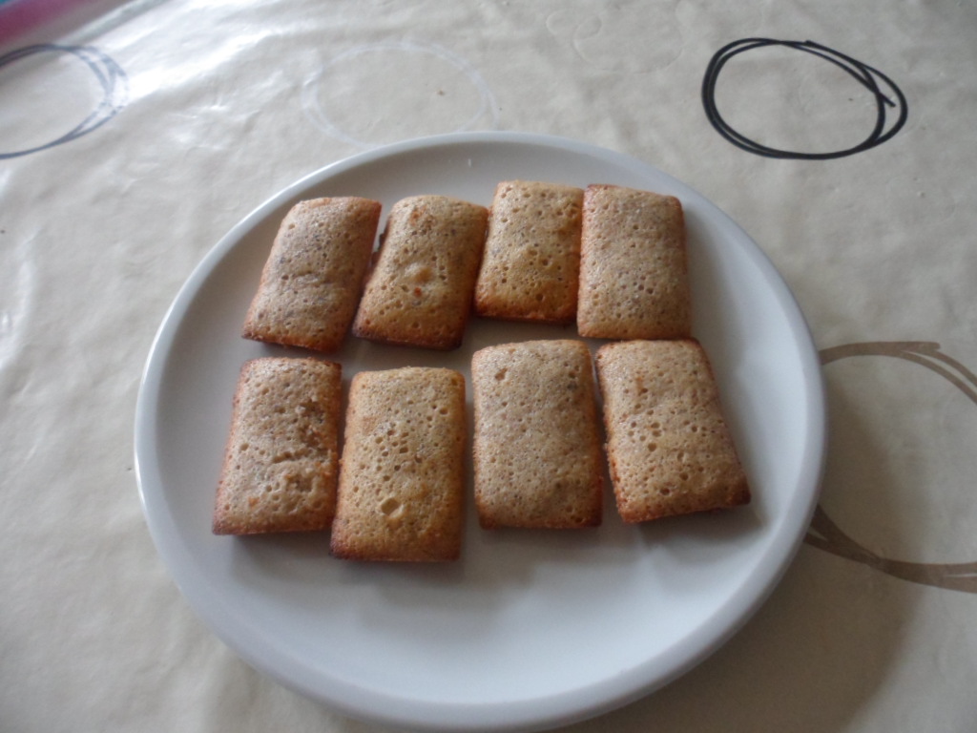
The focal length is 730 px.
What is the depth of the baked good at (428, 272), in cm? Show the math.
Endpoints: (446, 196), (403, 346)
Actual size ~ 7.1 cm
Size in the image = sqrt((446 - 403)**2 + (346 - 196)**2) = 156 px
Distance from the camera = focal length * actual size / size in the image = 730 * 7.1 / 156 = 33.2 cm
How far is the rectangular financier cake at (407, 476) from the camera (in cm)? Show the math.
Endpoints: (404, 367), (394, 563)
Actual size ~ 7.7 cm
Size in the image = sqrt((404 - 394)**2 + (563 - 367)**2) = 196 px
Distance from the camera = focal length * actual size / size in the image = 730 * 7.7 / 196 = 28.7 cm
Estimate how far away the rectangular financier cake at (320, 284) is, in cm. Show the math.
Endpoints: (340, 196), (293, 348)
Actual size ~ 7.3 cm
Size in the image = sqrt((340 - 293)**2 + (348 - 196)**2) = 159 px
Distance from the camera = focal length * actual size / size in the image = 730 * 7.3 / 159 = 33.5 cm
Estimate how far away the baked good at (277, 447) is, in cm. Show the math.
Endpoints: (277, 357), (277, 533)
Actual size ~ 7.0 cm
Size in the image = 533 - 357 = 176 px
Distance from the camera = focal length * actual size / size in the image = 730 * 7.0 / 176 = 29.0 cm
